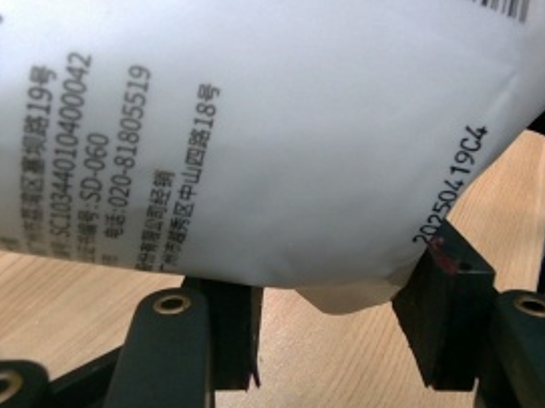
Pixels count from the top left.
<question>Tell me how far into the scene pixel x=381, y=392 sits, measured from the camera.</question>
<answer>From the lens, pixel x=381, y=392 is about 0.157 meters away.</answer>
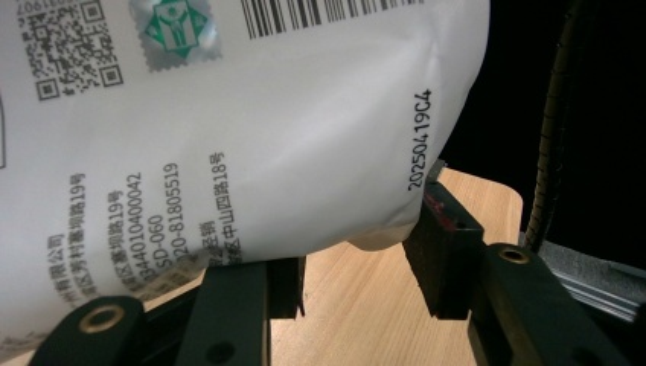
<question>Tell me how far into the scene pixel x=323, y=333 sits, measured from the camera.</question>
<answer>From the lens, pixel x=323, y=333 is about 0.198 meters away.</answer>
